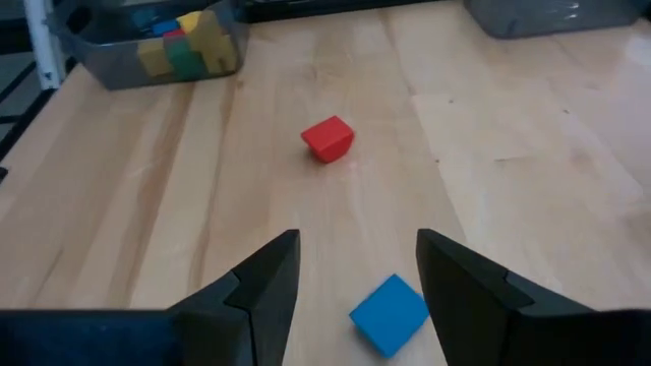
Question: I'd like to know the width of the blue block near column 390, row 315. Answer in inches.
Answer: 1.5 in

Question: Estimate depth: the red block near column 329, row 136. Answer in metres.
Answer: 0.281 m

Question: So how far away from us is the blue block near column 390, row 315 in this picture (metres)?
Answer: 0.183 m

